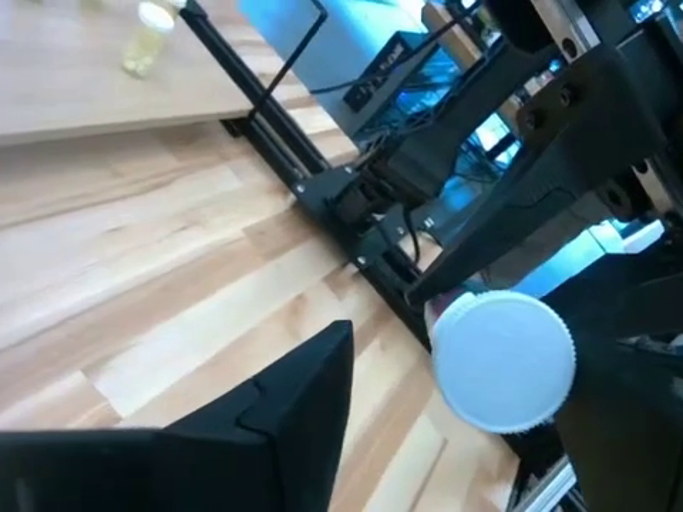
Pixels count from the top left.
### State the distance between the gripper fingertips and the cap near 504,347. Use millimetres.
The cap near 504,347 is 29 mm away.

